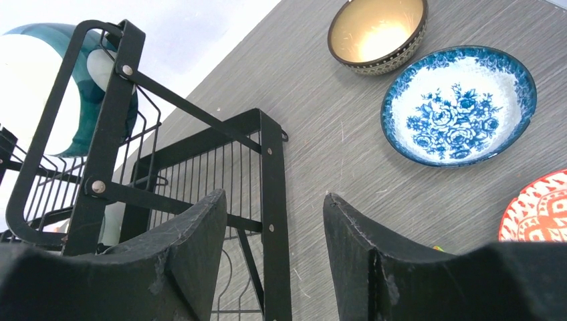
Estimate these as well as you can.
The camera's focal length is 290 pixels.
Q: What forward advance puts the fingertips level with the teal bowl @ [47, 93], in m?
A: Around 0.091m to go.
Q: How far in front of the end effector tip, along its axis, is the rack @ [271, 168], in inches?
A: 5.8in forward.
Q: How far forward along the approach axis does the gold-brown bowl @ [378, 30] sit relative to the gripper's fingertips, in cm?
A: 27.6cm more.
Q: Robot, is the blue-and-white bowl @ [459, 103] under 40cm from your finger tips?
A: Yes.
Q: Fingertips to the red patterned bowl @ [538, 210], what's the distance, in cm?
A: It's 19.2cm.
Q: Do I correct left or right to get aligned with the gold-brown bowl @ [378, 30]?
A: I'd say right.
